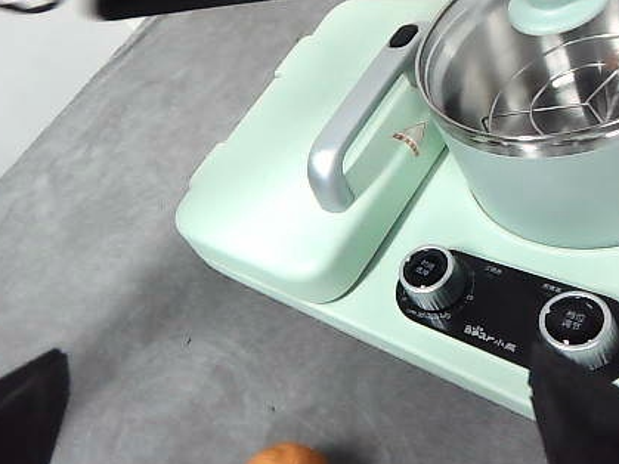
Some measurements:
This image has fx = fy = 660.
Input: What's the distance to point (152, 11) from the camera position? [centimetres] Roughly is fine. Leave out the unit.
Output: 28
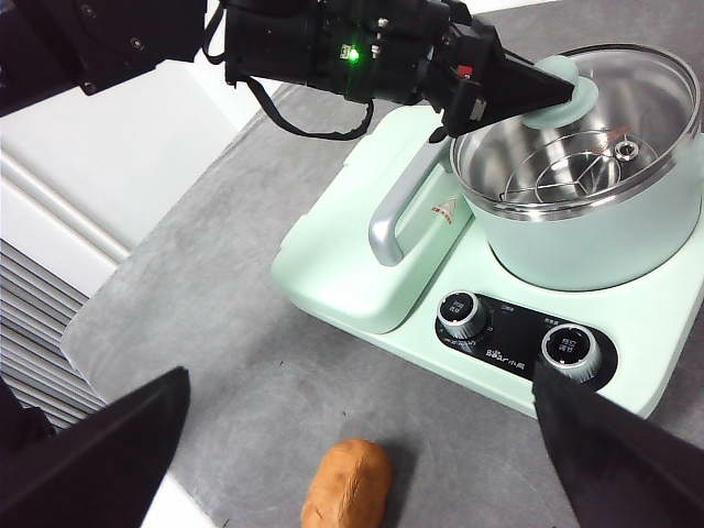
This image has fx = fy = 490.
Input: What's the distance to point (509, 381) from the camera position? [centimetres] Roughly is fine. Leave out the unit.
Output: 34
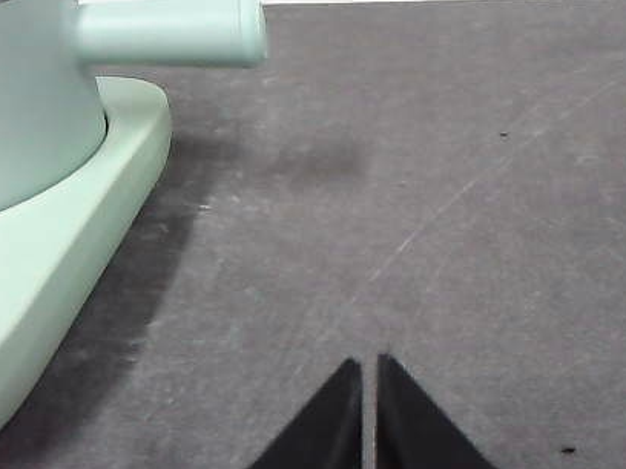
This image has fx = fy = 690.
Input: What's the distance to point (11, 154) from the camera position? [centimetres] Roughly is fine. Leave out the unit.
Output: 29
